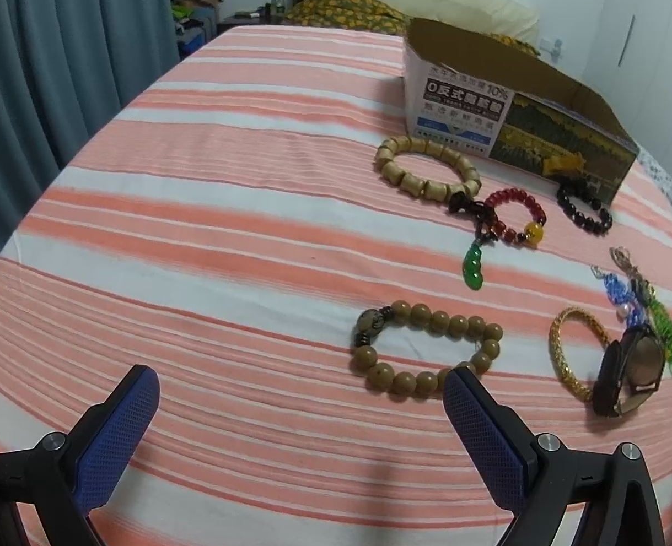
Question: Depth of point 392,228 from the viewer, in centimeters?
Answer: It's roughly 22.3 centimeters from the lens.

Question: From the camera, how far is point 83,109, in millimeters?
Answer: Looks like 1051 millimeters.

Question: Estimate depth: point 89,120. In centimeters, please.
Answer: Depth: 110.4 centimeters.

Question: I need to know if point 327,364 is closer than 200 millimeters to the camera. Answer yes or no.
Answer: yes

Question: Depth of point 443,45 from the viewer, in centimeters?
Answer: Point 443,45 sits about 37.4 centimeters away.

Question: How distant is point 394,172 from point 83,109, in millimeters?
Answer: My estimate is 1523 millimeters.

